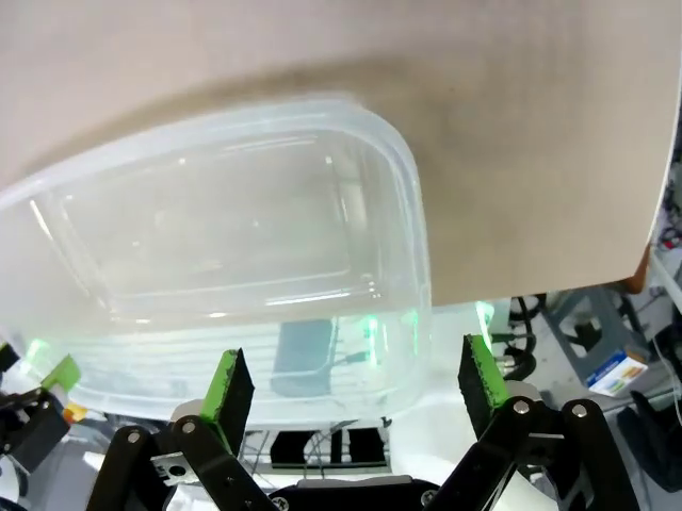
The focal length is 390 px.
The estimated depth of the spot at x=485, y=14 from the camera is 0.172 metres.
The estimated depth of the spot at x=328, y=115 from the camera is 0.208 metres.
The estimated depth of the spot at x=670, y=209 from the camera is 1.097 metres.
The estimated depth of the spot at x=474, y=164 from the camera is 0.233 metres.
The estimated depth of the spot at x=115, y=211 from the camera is 0.265 metres.
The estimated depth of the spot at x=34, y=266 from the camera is 0.309 metres.
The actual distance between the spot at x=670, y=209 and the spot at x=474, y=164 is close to 1.487 metres.
